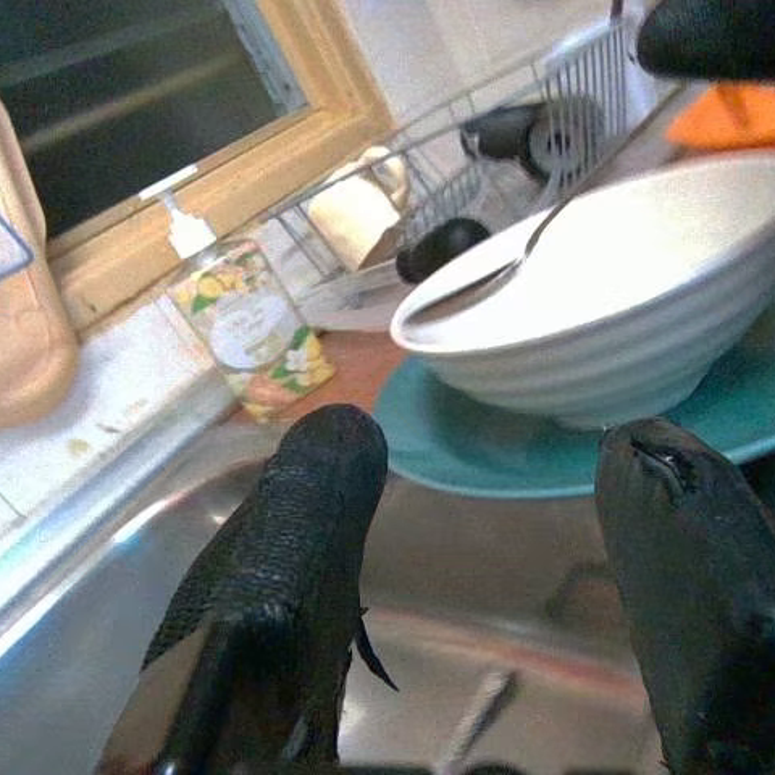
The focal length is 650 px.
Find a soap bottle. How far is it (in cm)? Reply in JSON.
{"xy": [226, 291], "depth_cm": 46.3}
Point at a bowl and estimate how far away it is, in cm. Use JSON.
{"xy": [651, 307], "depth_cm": 18.8}
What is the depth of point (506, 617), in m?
0.390
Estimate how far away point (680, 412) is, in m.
0.236
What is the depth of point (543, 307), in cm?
32.4
